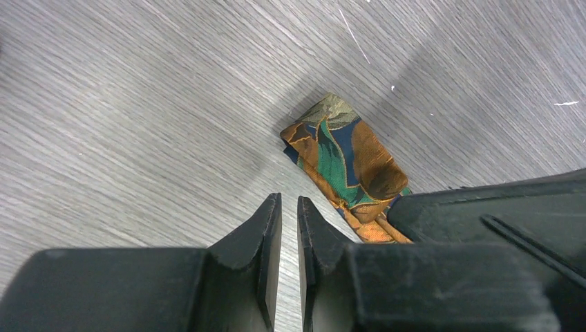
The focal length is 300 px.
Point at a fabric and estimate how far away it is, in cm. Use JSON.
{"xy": [336, 150], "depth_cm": 14.9}
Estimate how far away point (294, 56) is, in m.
0.175
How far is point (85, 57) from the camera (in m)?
0.148
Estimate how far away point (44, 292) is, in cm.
3.1
